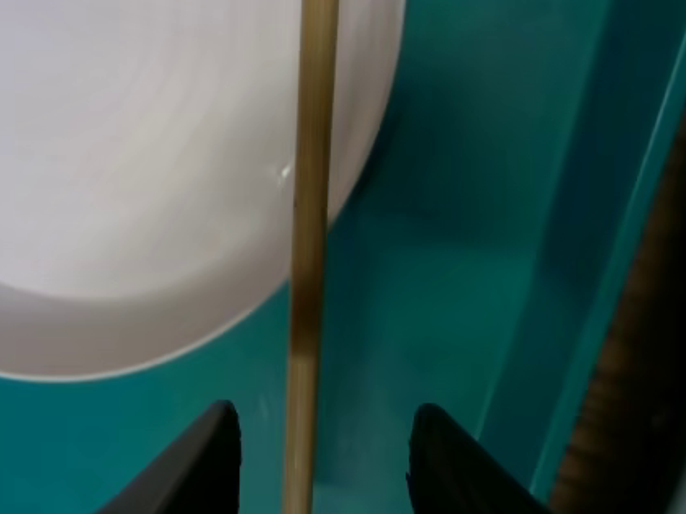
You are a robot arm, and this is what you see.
sideways and vertical correction to aim the gripper at the teal tray at (484, 237)?
41 mm right, 15 mm up
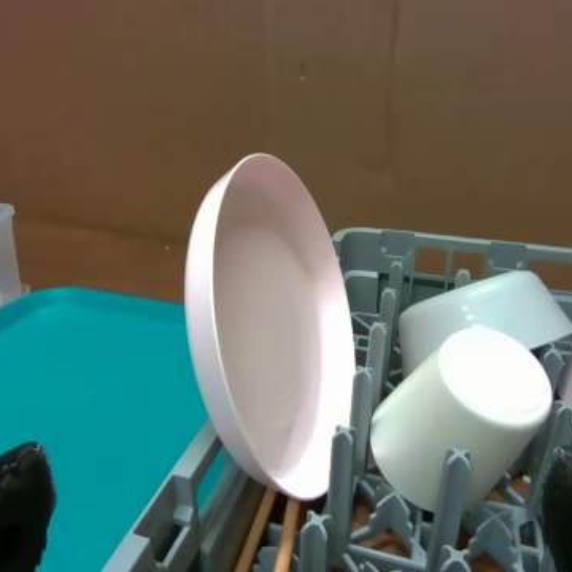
sideways and vertical correction to aim the gripper at the dish rack at (185, 537)?
44 mm left, 106 mm down
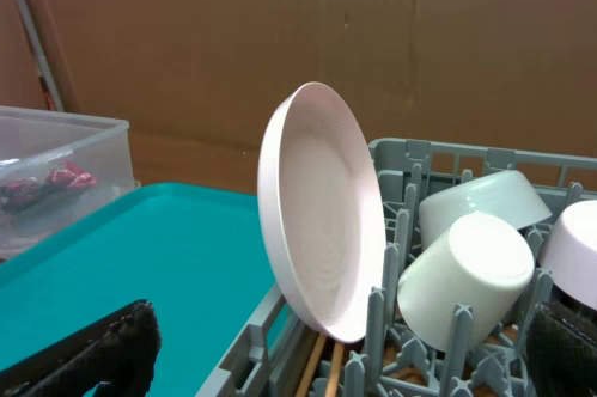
sideways and vertical correction to aim the gripper at the dish rack at (257, 371)?
44 mm left, 106 mm down
